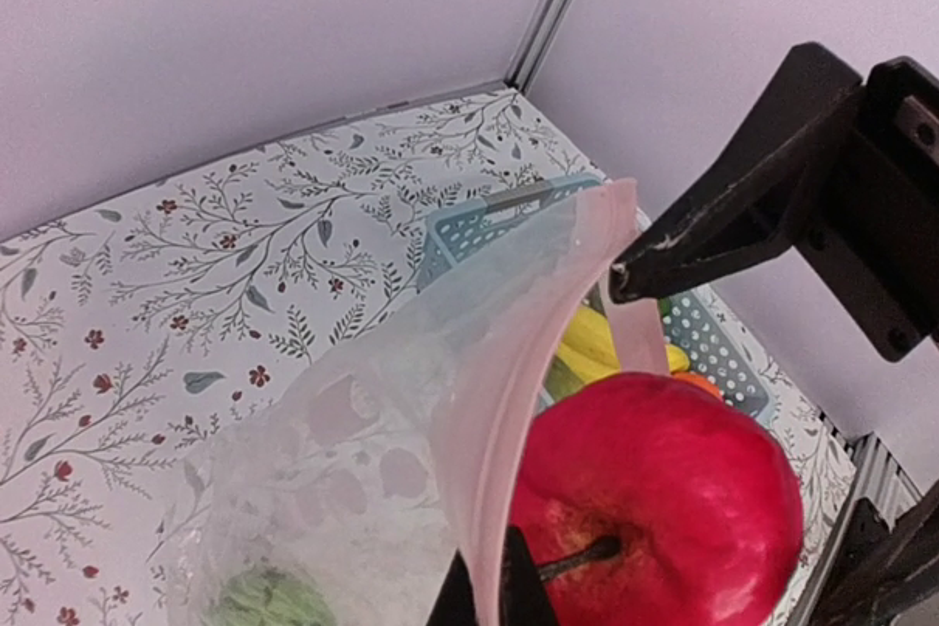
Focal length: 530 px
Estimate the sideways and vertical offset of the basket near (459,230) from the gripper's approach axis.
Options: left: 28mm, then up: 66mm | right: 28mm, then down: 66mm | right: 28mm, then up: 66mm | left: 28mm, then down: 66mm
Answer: left: 28mm, then down: 66mm
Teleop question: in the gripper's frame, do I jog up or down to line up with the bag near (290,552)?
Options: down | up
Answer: down
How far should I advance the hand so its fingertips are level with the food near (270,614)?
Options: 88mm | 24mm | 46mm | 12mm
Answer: 88mm
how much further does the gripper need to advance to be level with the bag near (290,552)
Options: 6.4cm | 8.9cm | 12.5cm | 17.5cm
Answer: 12.5cm
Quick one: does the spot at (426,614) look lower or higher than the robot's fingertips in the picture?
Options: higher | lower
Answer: lower
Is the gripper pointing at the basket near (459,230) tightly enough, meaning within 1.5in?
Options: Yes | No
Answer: No
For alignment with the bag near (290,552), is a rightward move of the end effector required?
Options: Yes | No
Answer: No
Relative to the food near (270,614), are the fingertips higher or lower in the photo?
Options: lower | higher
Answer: higher
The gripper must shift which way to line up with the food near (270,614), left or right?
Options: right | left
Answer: left
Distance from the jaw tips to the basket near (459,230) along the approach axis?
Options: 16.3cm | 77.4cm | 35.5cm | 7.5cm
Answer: 35.5cm
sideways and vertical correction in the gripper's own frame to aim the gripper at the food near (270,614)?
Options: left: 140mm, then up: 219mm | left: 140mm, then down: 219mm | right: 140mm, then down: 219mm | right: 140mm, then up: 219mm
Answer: left: 140mm, then down: 219mm
